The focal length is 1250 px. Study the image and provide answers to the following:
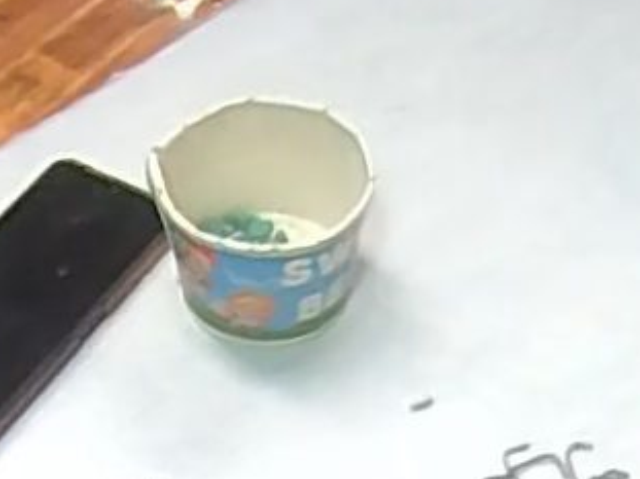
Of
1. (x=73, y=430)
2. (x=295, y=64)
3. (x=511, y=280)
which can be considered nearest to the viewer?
(x=73, y=430)

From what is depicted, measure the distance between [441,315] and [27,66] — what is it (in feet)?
1.571

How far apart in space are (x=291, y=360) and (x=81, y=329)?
3.78 inches

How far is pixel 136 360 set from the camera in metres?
0.559

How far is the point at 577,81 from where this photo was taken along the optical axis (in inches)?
26.74

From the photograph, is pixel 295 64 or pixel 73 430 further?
pixel 295 64

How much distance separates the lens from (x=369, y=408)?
546 mm

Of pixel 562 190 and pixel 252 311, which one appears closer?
pixel 252 311

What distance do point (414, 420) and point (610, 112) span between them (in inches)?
8.53

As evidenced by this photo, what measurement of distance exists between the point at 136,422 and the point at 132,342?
1.81 inches

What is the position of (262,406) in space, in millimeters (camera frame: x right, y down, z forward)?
(-26, 74, 546)

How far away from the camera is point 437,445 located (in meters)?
0.534

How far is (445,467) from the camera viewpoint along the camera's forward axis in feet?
1.723

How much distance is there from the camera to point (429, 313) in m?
0.584

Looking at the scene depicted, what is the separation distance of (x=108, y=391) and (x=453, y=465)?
155 mm

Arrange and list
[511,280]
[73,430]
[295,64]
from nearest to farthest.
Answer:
[73,430] → [511,280] → [295,64]

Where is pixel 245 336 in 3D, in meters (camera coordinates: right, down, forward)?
(-0.034, 0.044, 0.560)

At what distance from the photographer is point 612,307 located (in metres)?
0.589

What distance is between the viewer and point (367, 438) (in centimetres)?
53.4

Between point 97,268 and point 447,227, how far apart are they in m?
0.170

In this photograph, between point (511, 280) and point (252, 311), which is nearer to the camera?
point (252, 311)

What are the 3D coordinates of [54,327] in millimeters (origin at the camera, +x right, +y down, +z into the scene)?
(-118, 39, 549)

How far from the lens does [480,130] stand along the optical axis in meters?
0.663
